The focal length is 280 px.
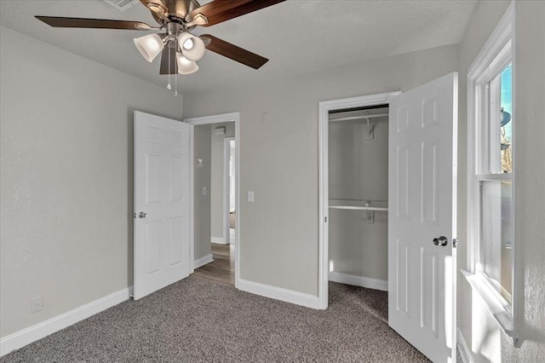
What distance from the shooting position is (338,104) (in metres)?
2.88

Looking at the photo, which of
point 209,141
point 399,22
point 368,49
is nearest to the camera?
point 399,22

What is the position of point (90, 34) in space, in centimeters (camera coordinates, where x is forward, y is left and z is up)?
(228, 145, 118)

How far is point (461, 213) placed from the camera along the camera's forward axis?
89.4 inches

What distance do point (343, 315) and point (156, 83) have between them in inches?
131

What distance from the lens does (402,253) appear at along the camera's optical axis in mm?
2416

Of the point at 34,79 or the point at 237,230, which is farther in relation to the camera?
the point at 237,230

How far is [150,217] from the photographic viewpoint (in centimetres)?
325

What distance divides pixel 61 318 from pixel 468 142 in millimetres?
3653

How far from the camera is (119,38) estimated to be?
234 centimetres

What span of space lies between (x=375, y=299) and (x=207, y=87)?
318 centimetres

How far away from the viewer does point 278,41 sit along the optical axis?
2340 millimetres

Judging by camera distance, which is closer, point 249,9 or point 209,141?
point 249,9

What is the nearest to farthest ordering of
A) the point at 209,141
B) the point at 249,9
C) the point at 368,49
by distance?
the point at 249,9
the point at 368,49
the point at 209,141

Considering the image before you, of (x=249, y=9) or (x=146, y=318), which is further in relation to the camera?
(x=146, y=318)

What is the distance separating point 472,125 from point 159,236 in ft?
10.7

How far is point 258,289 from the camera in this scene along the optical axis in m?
3.32

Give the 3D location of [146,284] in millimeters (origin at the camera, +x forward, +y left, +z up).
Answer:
(3199, 1422, -1154)

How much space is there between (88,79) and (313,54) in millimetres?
2180

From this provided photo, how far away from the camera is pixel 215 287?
349cm

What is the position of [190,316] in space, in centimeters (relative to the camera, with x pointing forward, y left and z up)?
(276, 80, -131)

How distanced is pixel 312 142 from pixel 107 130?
215cm

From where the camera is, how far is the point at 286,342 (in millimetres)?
2352
